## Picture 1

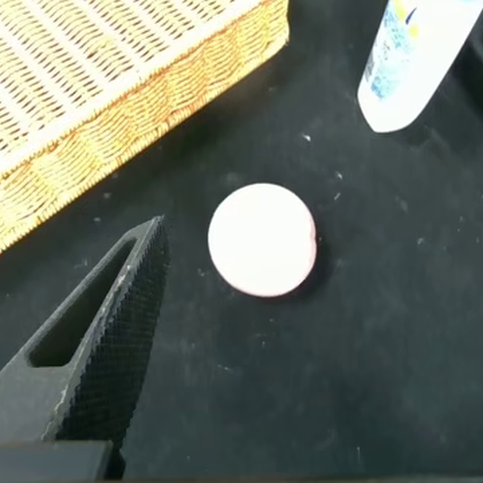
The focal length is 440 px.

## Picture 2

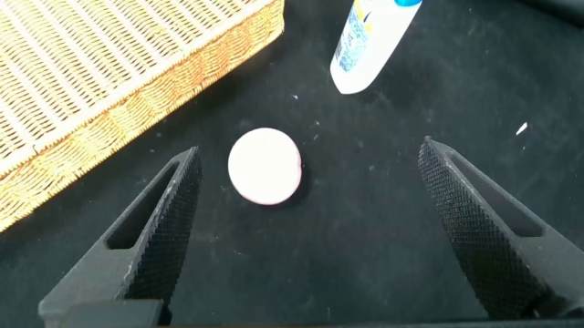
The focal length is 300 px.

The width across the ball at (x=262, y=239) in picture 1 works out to 6.6 cm.
